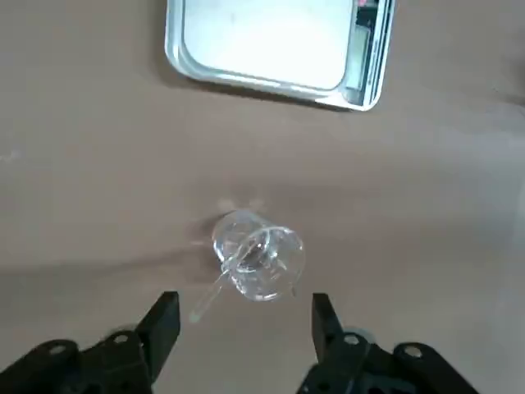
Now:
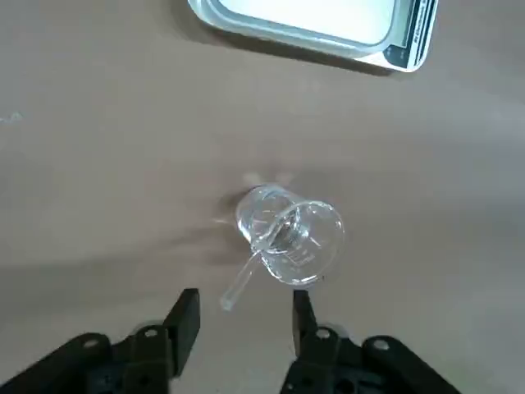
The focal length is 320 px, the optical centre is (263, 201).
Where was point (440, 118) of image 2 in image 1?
[396, 148]
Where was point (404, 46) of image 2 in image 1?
[360, 88]
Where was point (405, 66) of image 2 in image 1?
[361, 105]
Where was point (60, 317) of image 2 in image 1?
[48, 332]
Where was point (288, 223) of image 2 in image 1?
[259, 245]
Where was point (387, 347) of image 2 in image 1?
on the gripper
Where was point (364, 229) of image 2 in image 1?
[330, 248]
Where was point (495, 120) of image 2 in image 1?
[446, 149]
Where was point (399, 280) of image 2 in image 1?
[365, 294]
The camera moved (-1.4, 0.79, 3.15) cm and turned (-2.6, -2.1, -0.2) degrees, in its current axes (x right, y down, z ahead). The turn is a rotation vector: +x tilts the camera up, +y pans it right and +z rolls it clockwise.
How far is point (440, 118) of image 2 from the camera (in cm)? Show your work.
Same point in image 1: (396, 148)
Lens distortion: small
With the camera's turn undone = (396, 148) rotated by (2.6, 2.1, 0.2) degrees = (411, 132)
Disparity in x = 411 − 440 = -29 px
Pixels from centre = 411 − 263 = 148 px
Depth = (focal length × move right − pixels from centre × move ahead) ÷ disparity = (320 × (-1.4) − 148 × 3.15) ÷ (-29) = (-448 − 466.2) ÷ (-29) = -914.2 ÷ (-29) = 31.5 cm
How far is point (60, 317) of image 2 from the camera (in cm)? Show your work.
Same point in image 1: (48, 332)
Lens distortion: small
With the camera's turn undone = (48, 332) rotated by (2.6, 2.1, 0.2) degrees = (68, 312)
Disparity in x = 68 − 60 = 8 px, too small to triangulate
Estimated depth ≈ 22.9 cm
